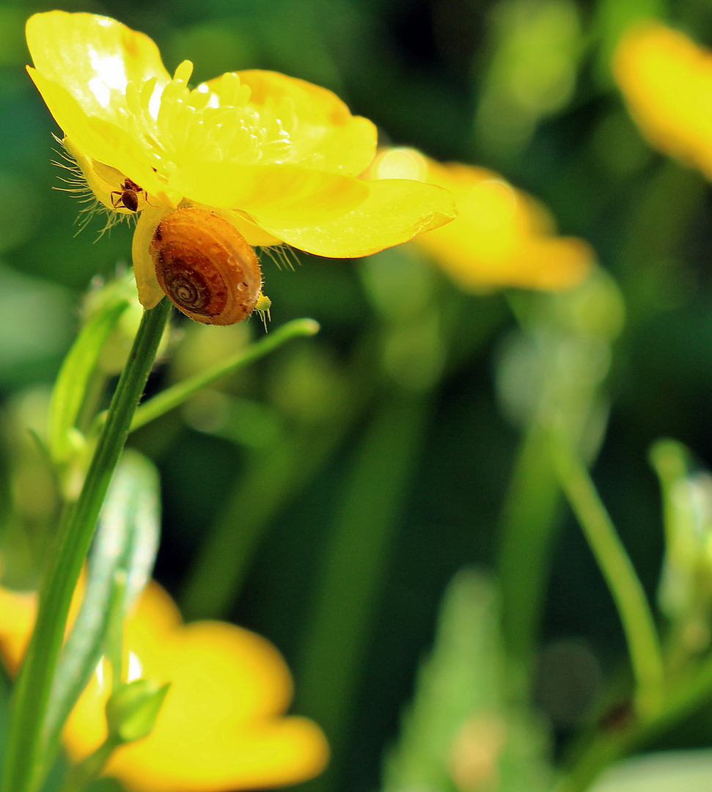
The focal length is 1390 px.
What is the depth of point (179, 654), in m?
0.143
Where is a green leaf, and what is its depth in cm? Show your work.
Position in the image: (109, 580)
Endpoints: (50, 753), (149, 461)
Span in pixels = √((149 − 50)² + (753 − 461)²) = 308 px
Real span ≈ 2.1 cm
Distance = focal length × real span / span in pixels = 1390 × 2.1 / 308 = 9.5 cm
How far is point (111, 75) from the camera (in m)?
0.081
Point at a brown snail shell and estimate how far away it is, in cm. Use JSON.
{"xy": [205, 266], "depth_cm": 7.0}
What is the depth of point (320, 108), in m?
0.088
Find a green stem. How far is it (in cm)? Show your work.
Position in the image: (615, 576)
Endpoints: (553, 431), (661, 706)
Span in pixels = √((661 − 553)² + (706 − 431)²) = 295 px
Real span ≈ 2.5 cm
Distance = focal length × real span / span in pixels = 1390 × 2.5 / 295 = 11.8 cm
